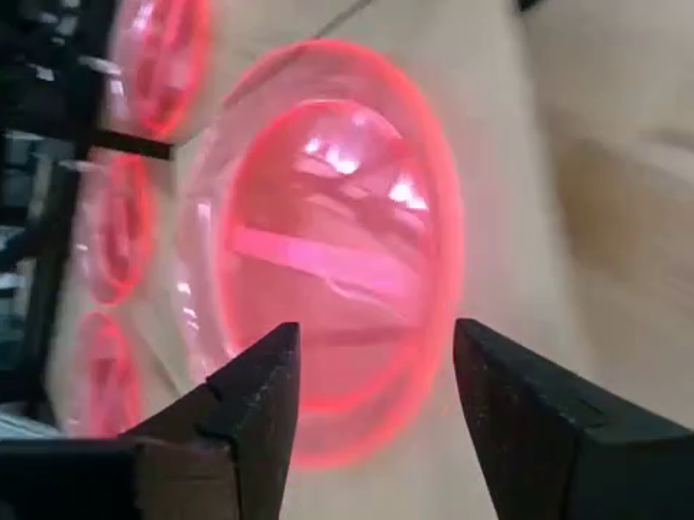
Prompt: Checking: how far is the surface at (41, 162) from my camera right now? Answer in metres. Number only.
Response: 0.567

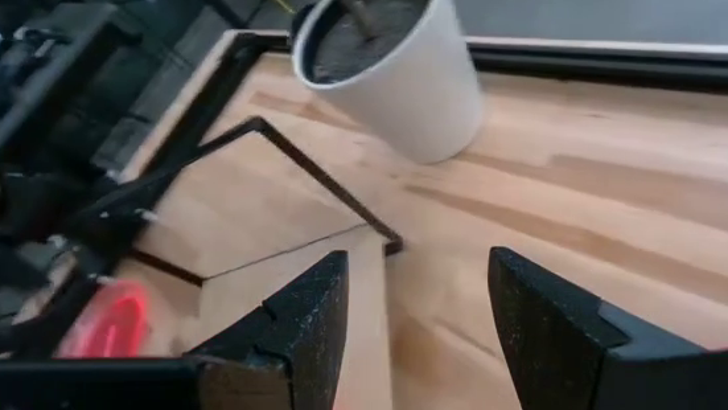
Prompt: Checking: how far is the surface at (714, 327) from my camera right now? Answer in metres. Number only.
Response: 0.231

